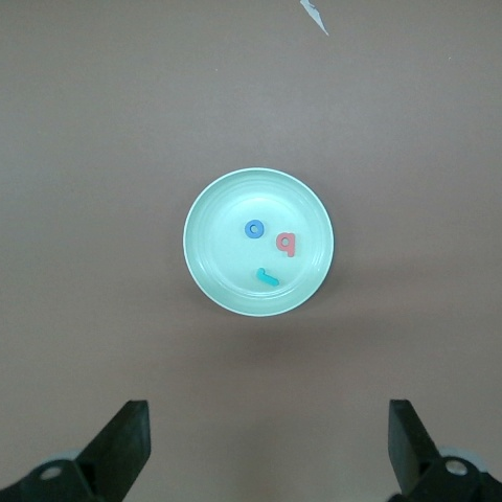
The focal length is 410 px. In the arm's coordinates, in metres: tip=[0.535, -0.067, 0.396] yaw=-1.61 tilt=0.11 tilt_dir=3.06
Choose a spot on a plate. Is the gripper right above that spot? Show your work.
Plate: at (258, 240)
Going straight down, the gripper lands at: (289, 245)
Gap right in the picture ≈ -0.041 m
Gap up in the picture ≈ 0.008 m
Picture right, in the arm's axes = (cos(yaw), sin(yaw)) = (cos(-1.61), sin(-1.61)) = (-0.039, -0.999)
Picture up, in the arm's axes = (-sin(yaw), cos(yaw)) = (0.999, -0.039)
Move = gap right * picture right + gap up * picture up = -0.041 * (-0.039, -0.999) + 0.008 * (0.999, -0.039) = (0.010, 0.041) m
New position = tip + move = (0.535, -0.067) + (0.010, 0.041) = (0.545, -0.026) m
Distance to move = sqrt(0.010^2 + 0.041^2) = 0.042 m
Lined up (within 0.02 m)? 0.042 >= 0.02, so no
